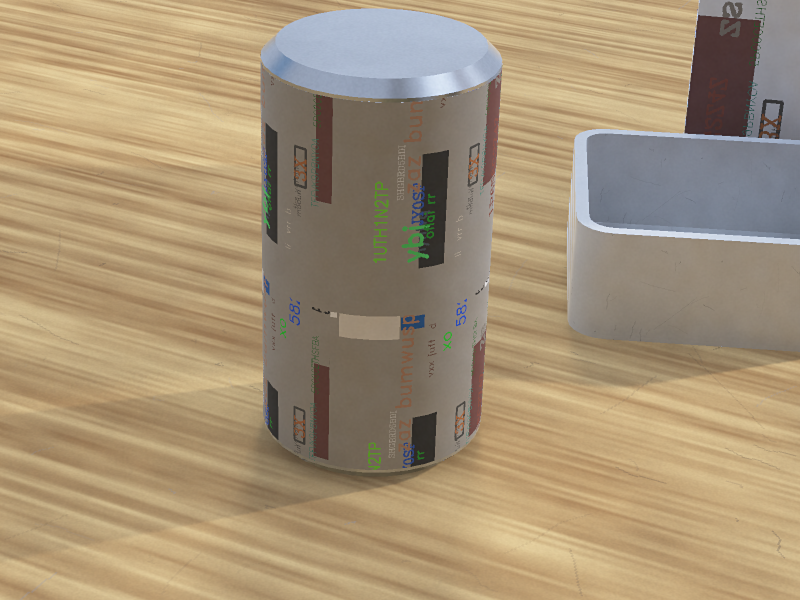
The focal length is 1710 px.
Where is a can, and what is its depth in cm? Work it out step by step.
Location: (376, 236)
Opposite edges: (381, 9), (381, 476)
Size in the image = 476 - 9 = 467 px
Actual size ≈ 13.3 cm
Depth = focal length · actual size / size in the image = 1710 · 13.3 / 467 = 48.7 cm
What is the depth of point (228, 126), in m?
0.734
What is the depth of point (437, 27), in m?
0.478
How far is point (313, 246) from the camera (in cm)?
46.3
